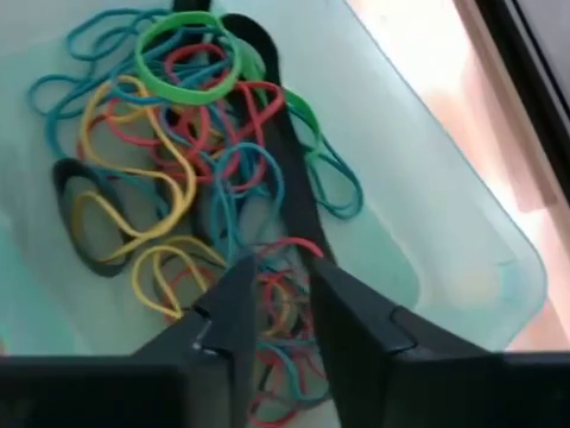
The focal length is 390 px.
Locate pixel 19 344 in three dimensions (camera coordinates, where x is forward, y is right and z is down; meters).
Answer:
(0.157, -0.115, 0.056)

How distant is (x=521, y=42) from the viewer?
0.987ft

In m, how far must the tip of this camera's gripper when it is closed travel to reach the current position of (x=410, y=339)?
0.05

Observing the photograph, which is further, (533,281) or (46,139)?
(533,281)

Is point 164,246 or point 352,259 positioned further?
point 352,259

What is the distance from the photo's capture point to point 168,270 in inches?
7.14

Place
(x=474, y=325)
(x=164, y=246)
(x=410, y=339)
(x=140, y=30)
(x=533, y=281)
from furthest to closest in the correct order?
(x=533, y=281) > (x=474, y=325) > (x=140, y=30) > (x=164, y=246) > (x=410, y=339)

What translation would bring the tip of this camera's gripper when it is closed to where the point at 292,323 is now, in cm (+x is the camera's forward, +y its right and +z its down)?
(8.2, 0.2, 3.6)

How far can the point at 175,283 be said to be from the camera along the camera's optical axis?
0.18 meters

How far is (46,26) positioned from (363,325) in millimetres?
224

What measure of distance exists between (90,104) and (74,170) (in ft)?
0.11

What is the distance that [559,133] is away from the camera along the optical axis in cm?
29.3

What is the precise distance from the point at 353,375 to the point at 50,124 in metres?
0.18

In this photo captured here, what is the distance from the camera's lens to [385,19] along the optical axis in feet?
0.92

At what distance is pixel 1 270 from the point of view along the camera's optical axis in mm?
162

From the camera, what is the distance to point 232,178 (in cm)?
17.9

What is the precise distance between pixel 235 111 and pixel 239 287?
4.86 inches

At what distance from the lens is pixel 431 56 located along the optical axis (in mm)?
286

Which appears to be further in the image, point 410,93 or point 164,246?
point 410,93

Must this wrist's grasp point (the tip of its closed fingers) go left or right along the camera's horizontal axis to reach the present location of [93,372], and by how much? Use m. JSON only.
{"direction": "left", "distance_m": 0.018}

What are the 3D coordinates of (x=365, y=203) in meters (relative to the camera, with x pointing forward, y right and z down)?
(0.234, 0.047, -0.006)

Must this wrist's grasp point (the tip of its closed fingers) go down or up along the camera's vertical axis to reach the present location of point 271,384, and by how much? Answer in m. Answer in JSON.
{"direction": "down", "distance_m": 0.063}

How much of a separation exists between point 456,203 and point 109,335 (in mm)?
218

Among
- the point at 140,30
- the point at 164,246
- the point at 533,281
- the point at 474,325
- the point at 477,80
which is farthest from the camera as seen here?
the point at 477,80

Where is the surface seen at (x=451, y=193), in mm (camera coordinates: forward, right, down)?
(259, 107, -14)

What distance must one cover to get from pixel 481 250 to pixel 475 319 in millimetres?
44

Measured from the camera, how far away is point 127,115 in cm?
17.4
